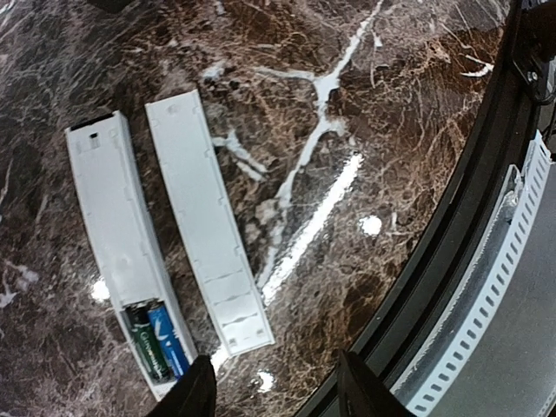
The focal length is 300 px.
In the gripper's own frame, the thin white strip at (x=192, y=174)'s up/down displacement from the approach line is 4.2 cm up.
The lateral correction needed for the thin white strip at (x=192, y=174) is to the left.
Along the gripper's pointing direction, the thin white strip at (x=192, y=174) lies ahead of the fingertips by 8.4 cm.
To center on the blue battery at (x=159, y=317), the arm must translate left.
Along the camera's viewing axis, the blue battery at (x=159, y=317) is 13.1 cm out.
